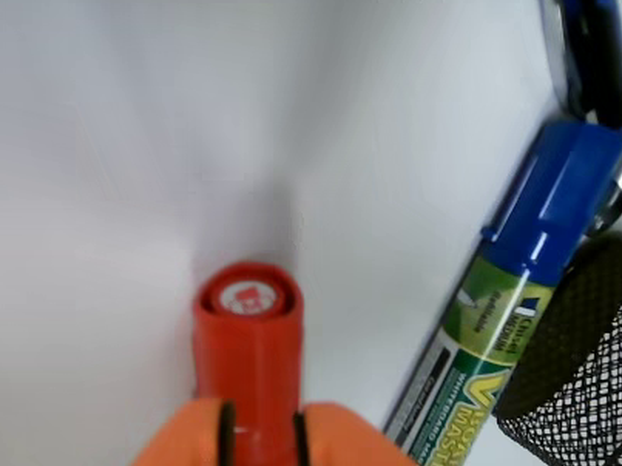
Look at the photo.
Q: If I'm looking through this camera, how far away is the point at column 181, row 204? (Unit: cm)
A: That's 7.6 centimeters.
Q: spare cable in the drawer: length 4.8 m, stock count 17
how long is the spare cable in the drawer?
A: 4.8 m
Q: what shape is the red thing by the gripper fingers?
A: It's a cylinder with a round end.
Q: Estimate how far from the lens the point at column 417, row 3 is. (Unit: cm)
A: 8.8 centimeters, roughly.
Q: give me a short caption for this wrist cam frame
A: Gripper at a red cylinder, whiteboard marker nearby
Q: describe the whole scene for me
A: Orange gripper fingers are at the bottom edge, by a red cylindrical object on a white surface. A whiteboard marker with a blue cap lies at an angle on the right. Black mesh and some dark items sit along the right edge.
